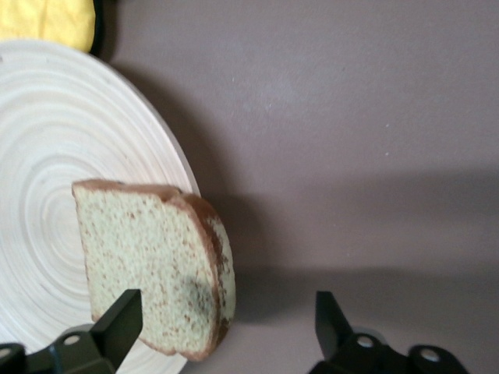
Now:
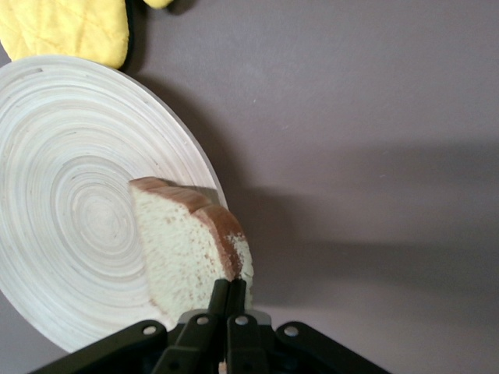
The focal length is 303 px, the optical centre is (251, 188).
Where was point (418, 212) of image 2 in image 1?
[435, 202]
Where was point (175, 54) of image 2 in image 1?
[149, 38]
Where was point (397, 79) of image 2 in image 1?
[398, 42]
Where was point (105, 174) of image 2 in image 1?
[75, 176]
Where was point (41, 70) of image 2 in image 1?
[2, 60]
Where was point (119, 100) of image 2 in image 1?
[84, 87]
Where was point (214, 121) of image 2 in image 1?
[192, 109]
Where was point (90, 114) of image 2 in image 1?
[57, 106]
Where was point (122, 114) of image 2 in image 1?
[88, 103]
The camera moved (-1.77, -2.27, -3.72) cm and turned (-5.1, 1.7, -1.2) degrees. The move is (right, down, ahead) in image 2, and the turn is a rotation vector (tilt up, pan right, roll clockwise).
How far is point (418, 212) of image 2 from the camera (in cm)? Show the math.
In image 1: (435, 202)
Lens distortion: small
Corrected for the turn = (435, 202) rotated by (5.1, -1.7, 1.2) degrees = (423, 179)
Disparity in y = 179 - 212 = -33 px
Pixels from centre = 179 - 188 = -9 px
Depth = (focal length × move down - pixels from centre × move ahead) / disparity = (303 × (-2.27) - (-9) × (-3.72)) / (-33) = (-687.81 - 33.48) / (-33) = -721.29 / (-33) = 21.9 cm
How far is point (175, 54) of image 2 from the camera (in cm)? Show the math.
In image 1: (149, 38)
Lens distortion: small
Corrected for the turn = (149, 38) rotated by (5.1, -1.7, 1.2) degrees = (137, -1)
Disparity in y = -1 - 54 = -55 px
Pixels from centre = -1 - 188 = -189 px
Depth = (focal length × move down - pixels from centre × move ahead) / disparity = (303 × (-2.27) - (-189) × (-3.72)) / (-55) = (-687.81 - 703.08) / (-55) = -1390.89 / (-55) = 25.3 cm
